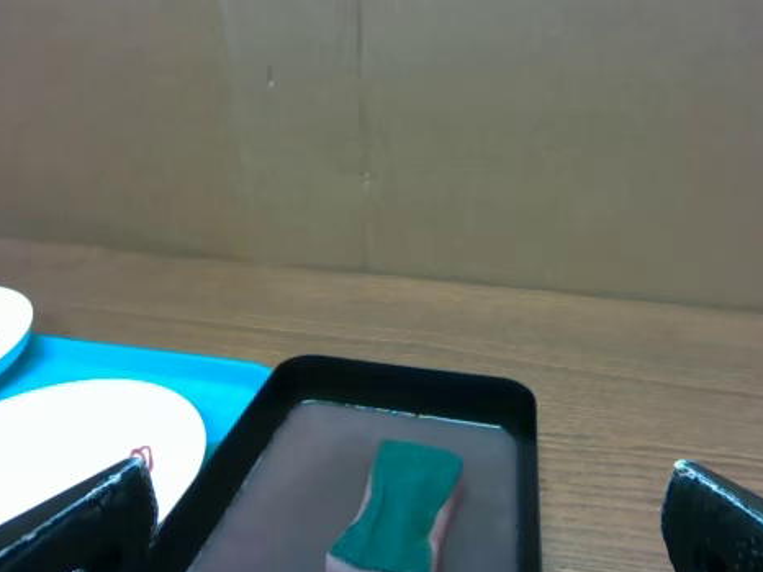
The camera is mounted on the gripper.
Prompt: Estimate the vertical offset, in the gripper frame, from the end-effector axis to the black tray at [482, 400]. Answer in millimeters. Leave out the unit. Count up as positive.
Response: -160

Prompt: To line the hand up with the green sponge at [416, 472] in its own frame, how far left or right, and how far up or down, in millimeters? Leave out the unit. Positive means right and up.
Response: [5, -153]

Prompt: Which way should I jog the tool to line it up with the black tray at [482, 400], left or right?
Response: right

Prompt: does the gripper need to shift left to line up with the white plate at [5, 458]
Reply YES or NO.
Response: YES

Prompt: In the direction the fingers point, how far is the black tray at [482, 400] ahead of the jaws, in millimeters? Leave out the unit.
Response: 248

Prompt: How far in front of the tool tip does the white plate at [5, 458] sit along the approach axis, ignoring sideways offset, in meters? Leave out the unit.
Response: 0.195

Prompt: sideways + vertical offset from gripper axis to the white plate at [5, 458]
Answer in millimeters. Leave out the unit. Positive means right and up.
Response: [-264, -170]

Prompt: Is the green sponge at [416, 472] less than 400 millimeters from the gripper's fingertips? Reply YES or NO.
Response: YES

